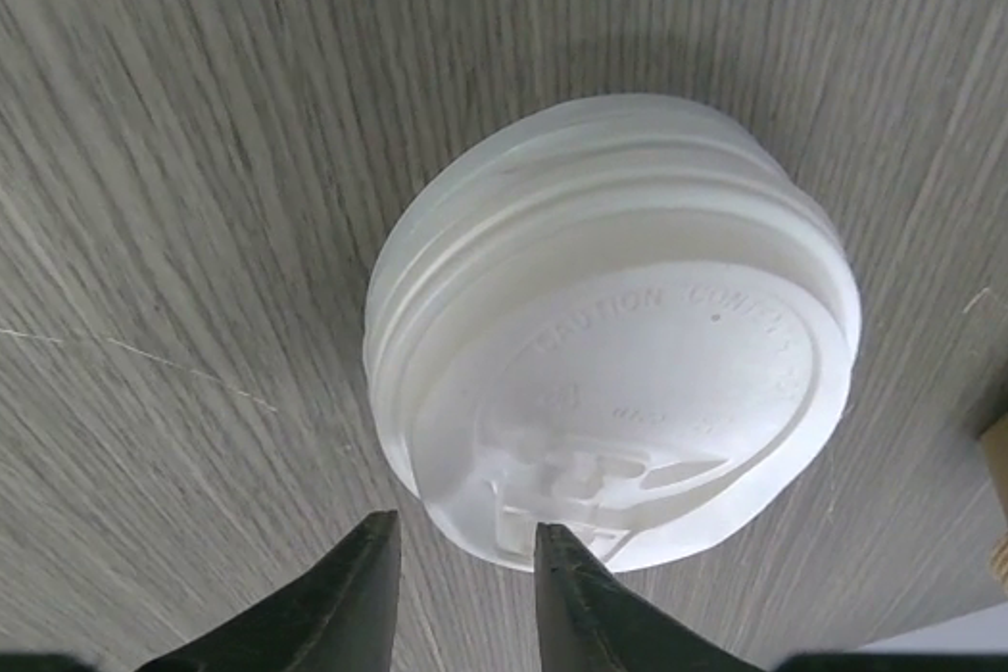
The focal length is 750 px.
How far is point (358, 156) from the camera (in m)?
0.123
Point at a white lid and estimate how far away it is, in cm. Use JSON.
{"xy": [613, 306], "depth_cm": 11.0}
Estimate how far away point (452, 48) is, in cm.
11.3
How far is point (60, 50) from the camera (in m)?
0.100
